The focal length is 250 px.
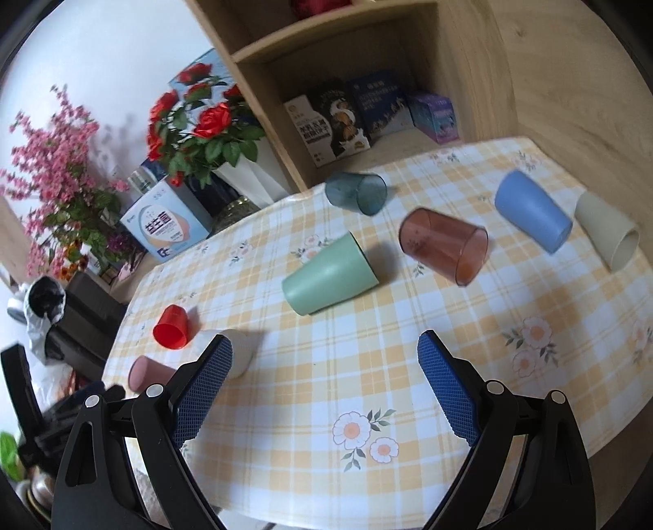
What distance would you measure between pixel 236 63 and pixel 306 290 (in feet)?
1.423

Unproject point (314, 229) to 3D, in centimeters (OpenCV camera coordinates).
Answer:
(-1.5, -7.7, 45.6)

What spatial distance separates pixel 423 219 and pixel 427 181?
0.198m

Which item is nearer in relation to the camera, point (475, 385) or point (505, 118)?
point (475, 385)

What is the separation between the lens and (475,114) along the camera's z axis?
387mm

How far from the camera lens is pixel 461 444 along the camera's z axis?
0.515 feet

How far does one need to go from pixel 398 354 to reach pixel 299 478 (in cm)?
16.9

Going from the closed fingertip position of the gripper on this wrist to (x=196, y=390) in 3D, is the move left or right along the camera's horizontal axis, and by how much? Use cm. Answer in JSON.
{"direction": "left", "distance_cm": 4.8}

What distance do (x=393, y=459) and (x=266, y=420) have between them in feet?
0.487

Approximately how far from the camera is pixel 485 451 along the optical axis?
4.4 centimetres

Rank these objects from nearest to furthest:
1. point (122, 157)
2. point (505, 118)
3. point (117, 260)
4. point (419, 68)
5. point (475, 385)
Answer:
point (475, 385) < point (505, 118) < point (419, 68) < point (122, 157) < point (117, 260)

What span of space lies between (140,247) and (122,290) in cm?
22.6

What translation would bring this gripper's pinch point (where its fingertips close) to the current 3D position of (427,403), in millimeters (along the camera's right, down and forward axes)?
(97, 87, 69)

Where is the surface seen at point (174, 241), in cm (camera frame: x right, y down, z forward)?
(-49.7, -9.9, 73.9)

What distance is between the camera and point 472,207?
32.9 centimetres

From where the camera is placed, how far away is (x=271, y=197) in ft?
1.874

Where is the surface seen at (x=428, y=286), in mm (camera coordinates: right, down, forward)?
(126, 18, 282)

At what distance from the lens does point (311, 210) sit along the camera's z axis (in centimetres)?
50.1

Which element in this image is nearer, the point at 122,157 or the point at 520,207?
the point at 520,207

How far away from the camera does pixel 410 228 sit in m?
0.278

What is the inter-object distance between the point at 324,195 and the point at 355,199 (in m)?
0.138

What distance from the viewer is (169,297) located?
54.2 cm

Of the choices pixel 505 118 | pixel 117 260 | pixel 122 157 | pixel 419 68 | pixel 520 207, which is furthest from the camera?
pixel 117 260

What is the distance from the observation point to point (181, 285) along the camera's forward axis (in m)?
0.549

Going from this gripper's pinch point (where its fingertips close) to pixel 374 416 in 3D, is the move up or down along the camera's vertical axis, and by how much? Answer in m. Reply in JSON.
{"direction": "down", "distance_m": 0.104}

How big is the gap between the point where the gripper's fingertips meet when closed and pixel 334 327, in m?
0.175

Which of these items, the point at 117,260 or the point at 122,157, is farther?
the point at 117,260
